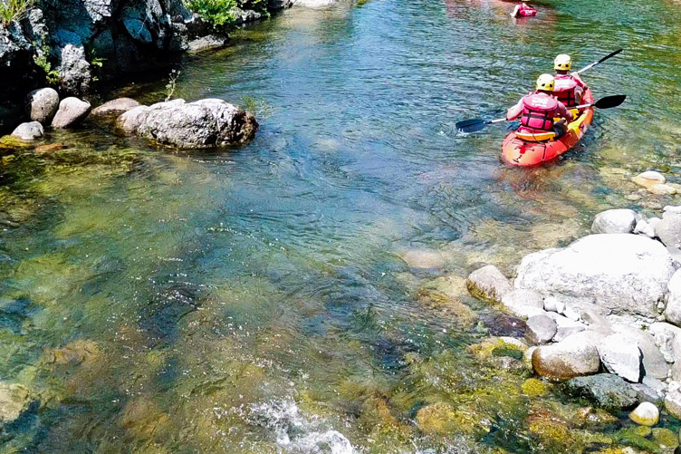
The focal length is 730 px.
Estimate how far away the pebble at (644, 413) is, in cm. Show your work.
Edges: (629, 416), (659, 415)
Physical size ≈ 25.8 cm
Size in pixels = √((659 − 629)² + (416 − 415)²) = 30 px
Distance = focal length × physical size ÷ size in pixels = 730 × 25.8 ÷ 30 = 627.8 cm
